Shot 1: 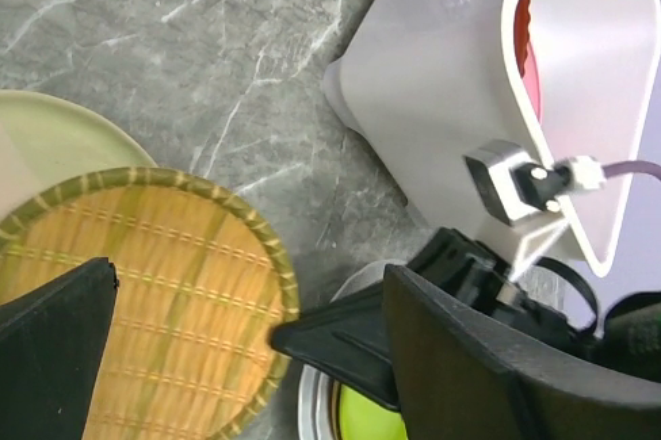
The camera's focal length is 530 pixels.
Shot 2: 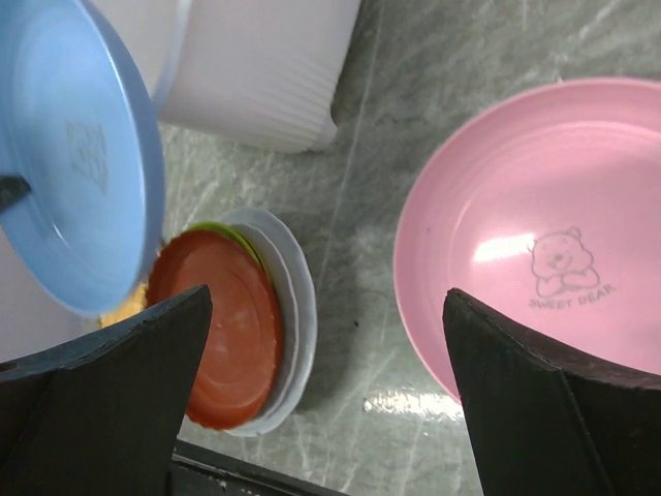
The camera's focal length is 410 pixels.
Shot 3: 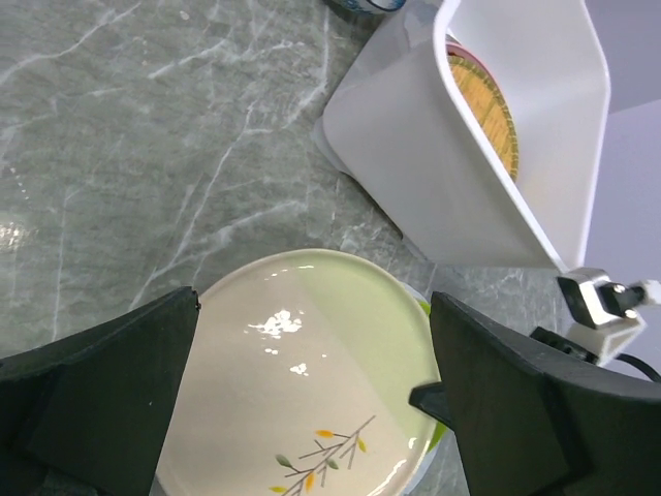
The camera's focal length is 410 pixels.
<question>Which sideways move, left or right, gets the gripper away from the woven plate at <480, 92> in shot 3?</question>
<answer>left</answer>
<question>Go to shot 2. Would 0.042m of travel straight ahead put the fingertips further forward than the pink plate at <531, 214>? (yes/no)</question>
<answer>no</answer>
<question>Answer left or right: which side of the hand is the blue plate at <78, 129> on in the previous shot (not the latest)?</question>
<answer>left</answer>
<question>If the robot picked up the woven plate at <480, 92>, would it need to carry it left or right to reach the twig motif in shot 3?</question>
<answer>left</answer>
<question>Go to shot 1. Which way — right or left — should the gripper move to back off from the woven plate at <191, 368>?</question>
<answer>right</answer>
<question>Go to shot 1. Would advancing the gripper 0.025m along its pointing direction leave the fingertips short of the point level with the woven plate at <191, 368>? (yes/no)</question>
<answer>yes</answer>
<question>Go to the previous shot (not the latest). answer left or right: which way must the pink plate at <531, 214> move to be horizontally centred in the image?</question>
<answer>left</answer>
